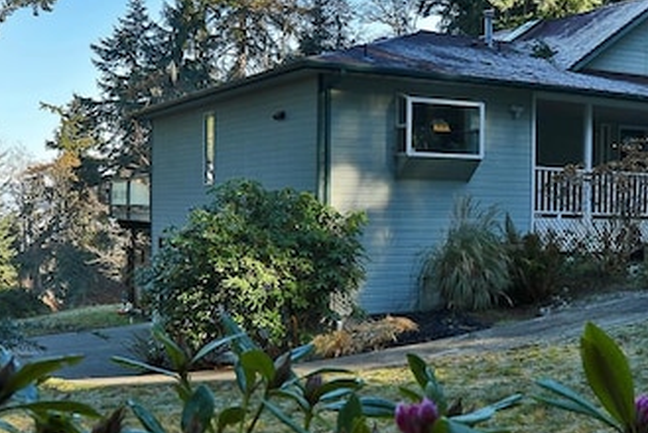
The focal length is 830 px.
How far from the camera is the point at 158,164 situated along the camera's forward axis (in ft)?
59.9

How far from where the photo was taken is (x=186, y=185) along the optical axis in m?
17.0

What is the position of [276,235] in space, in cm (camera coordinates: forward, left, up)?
(990, 54, -23)

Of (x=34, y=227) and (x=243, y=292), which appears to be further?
(x=34, y=227)

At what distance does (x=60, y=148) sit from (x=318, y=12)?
12271mm

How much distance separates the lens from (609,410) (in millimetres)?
973

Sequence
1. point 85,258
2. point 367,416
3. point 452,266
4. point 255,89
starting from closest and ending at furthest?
point 367,416, point 452,266, point 255,89, point 85,258

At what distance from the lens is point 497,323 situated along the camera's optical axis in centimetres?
1061

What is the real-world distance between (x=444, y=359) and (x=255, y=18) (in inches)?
1081

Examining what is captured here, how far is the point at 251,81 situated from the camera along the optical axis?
13183 millimetres

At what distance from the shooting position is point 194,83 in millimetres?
36481

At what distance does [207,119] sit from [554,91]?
6.52 m

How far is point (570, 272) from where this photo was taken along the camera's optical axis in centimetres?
1192

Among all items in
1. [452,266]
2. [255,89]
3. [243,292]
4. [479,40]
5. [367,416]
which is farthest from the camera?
[479,40]

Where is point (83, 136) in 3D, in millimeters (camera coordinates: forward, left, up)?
(36791, 10127, 3349)

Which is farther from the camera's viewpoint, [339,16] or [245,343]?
[339,16]

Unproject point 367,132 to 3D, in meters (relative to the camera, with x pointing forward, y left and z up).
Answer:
(12.33, -0.65, 1.23)

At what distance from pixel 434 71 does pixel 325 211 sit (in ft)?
10.2

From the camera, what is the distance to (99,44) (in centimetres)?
3871

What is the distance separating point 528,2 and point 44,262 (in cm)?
2200

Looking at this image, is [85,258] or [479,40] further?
[85,258]

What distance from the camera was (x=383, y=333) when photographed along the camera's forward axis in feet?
33.7

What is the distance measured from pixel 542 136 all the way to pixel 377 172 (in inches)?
197
